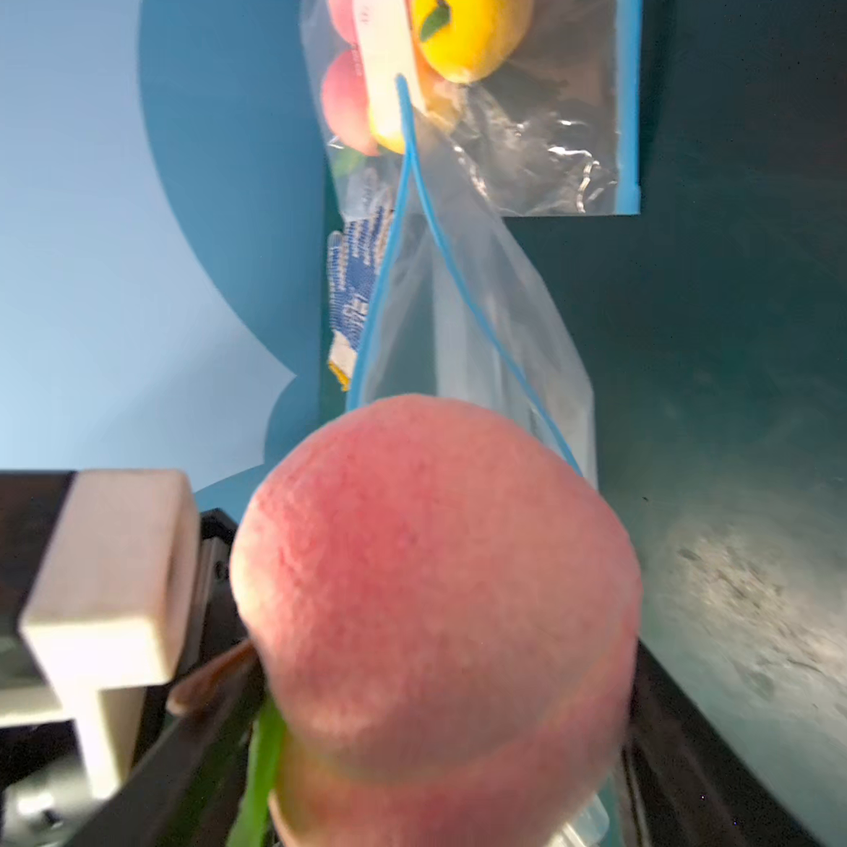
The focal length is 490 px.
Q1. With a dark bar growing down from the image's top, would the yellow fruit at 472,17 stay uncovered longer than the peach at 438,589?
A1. No

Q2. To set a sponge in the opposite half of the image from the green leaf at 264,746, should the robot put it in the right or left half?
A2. Right

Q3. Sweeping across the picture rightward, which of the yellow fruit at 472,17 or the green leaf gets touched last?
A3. The yellow fruit

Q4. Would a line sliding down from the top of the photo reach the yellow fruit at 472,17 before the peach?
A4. Yes

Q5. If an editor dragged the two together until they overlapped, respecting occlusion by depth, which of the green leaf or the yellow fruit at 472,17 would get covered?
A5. The yellow fruit

